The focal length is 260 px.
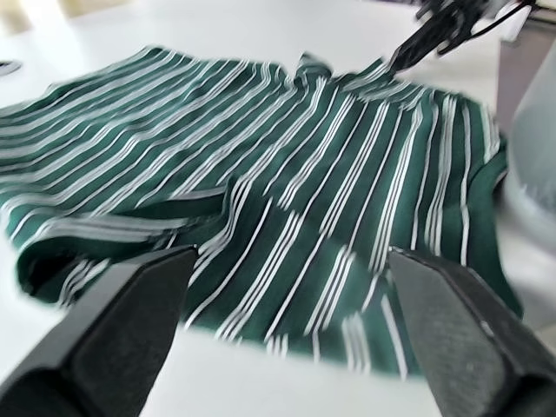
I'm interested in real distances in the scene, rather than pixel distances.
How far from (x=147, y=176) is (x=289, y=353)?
0.176 meters

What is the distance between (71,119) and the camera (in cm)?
28.4

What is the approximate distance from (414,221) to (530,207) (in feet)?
0.241

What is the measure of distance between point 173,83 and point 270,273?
0.305 metres

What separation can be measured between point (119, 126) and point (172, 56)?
196 mm

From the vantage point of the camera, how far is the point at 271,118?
0.280 meters

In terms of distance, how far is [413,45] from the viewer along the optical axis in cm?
32.4

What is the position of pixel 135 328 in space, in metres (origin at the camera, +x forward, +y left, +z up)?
(0.063, 0.036, -0.025)

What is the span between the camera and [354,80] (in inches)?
12.77

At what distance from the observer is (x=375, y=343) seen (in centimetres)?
14.0

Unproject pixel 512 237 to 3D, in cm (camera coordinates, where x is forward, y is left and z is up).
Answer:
(18.3, -15.8, -0.8)

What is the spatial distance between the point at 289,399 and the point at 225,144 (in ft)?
0.694

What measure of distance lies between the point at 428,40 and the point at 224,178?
31.0 cm

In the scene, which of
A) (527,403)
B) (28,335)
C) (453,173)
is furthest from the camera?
(453,173)

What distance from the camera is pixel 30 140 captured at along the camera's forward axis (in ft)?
0.858

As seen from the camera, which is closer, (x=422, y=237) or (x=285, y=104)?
(x=422, y=237)

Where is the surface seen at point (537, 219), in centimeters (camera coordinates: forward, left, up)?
(17.0, -16.5, 0.4)

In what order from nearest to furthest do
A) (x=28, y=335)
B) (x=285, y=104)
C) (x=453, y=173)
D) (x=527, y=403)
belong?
1. (x=527, y=403)
2. (x=28, y=335)
3. (x=453, y=173)
4. (x=285, y=104)

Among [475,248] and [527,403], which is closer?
[527,403]

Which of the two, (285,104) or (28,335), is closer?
(28,335)

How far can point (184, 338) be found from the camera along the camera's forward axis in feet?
0.481

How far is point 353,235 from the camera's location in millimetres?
178

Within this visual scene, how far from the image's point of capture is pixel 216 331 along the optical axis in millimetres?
147
